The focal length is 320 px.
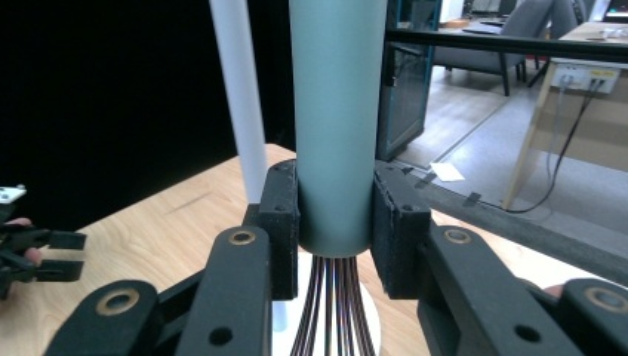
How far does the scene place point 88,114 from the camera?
1035 millimetres

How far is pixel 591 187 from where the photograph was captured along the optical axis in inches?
63.28

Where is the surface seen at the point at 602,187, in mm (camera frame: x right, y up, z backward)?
(1456, -44, -1602)

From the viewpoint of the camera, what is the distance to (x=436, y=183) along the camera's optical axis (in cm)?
173.8

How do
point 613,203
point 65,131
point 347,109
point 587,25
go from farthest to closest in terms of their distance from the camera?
point 613,203, point 587,25, point 65,131, point 347,109

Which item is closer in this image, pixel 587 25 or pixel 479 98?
pixel 587 25

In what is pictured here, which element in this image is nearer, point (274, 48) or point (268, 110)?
point (274, 48)

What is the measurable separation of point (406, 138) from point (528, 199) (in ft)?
2.445

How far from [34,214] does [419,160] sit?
1.811m

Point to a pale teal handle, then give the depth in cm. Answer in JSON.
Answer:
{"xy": [336, 120], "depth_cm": 8.4}

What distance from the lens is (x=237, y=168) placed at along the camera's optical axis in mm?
649

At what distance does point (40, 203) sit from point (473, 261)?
1.353 meters

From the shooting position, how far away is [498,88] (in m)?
2.944

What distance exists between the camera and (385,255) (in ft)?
0.278

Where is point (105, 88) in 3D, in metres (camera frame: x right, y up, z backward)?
(-0.672, 0.295, -1.038)

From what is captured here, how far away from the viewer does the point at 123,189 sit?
1.207m

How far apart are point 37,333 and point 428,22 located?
1935 mm

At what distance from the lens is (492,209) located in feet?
4.982
